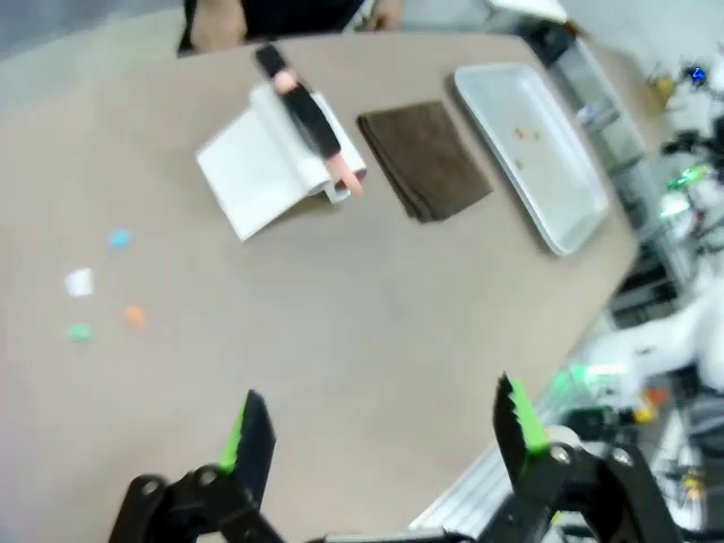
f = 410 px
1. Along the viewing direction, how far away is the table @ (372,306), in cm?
around 44.7 cm
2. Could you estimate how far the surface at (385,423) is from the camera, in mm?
around 418 mm
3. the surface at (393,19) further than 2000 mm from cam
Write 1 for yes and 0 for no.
0
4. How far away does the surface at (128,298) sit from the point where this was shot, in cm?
around 32.0 cm
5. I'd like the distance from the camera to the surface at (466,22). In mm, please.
around 2294 mm
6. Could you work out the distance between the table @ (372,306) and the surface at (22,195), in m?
around 0.389 m
